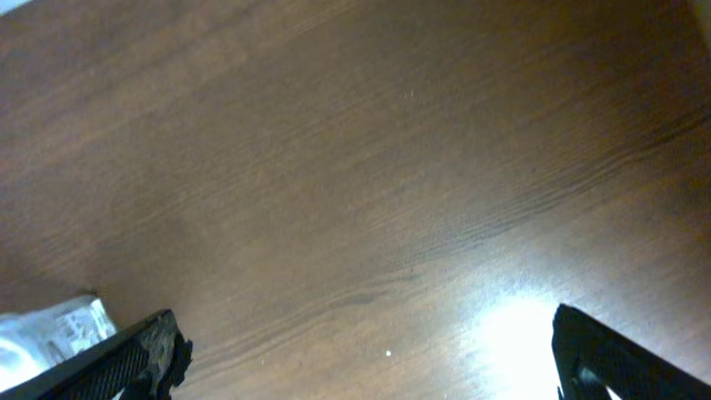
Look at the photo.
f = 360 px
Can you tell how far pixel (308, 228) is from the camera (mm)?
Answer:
369mm
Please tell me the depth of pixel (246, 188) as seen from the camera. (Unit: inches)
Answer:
14in
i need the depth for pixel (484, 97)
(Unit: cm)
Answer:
37cm
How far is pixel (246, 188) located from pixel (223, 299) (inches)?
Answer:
5in
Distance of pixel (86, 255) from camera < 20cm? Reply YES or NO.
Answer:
NO
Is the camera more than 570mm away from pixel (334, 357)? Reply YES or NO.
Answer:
NO
